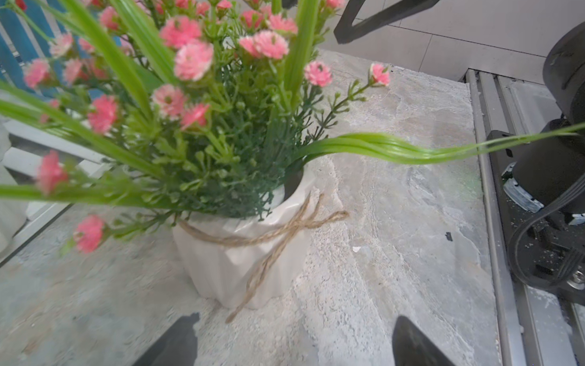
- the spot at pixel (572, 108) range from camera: 0.173 meters.
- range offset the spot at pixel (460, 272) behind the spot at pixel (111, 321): 0.038 meters.
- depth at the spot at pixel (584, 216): 0.217 meters.
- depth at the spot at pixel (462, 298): 0.188 meters.
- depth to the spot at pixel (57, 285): 0.175 meters.
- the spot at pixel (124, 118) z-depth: 0.075 meters.
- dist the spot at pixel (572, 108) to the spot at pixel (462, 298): 0.143 meters.
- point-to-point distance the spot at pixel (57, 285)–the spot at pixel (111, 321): 0.047 meters.
